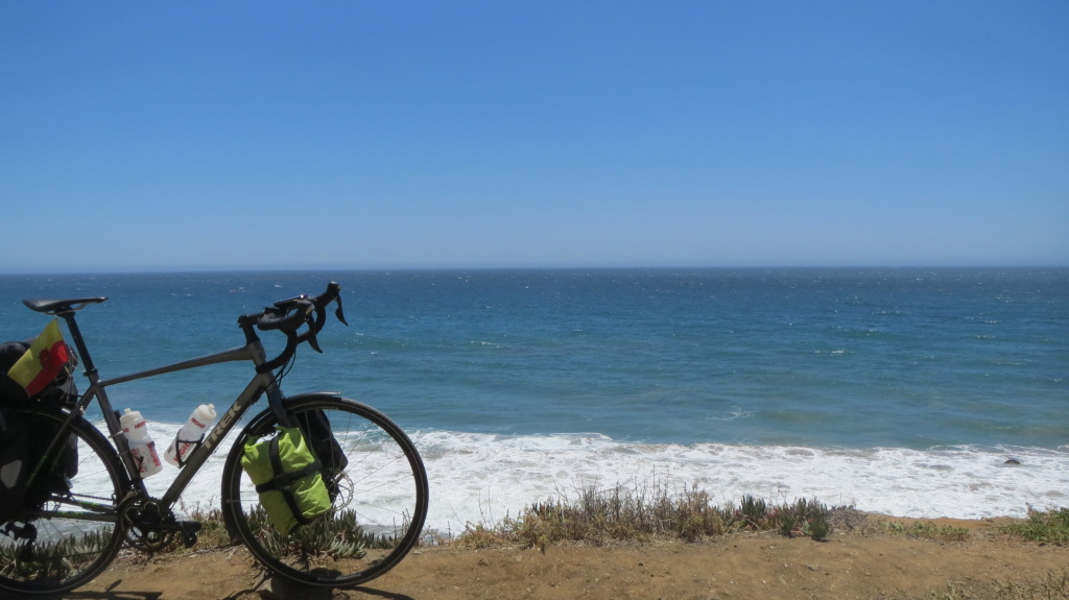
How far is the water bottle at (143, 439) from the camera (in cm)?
309.8
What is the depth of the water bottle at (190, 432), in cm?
306.2
